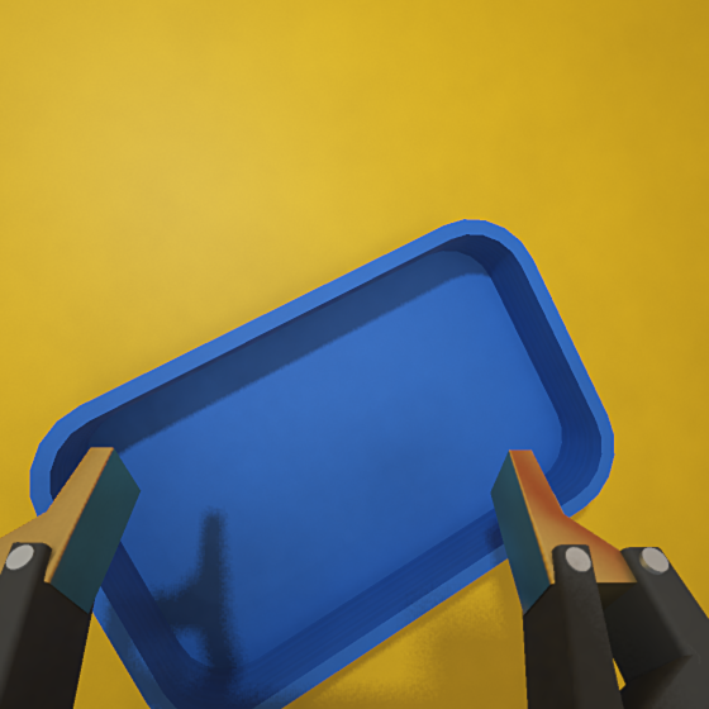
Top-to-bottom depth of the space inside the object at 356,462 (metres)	0.025m
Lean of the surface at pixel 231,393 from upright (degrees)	90 degrees
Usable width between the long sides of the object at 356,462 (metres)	0.115m
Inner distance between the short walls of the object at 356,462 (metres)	0.188m
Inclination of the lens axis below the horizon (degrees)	80 degrees
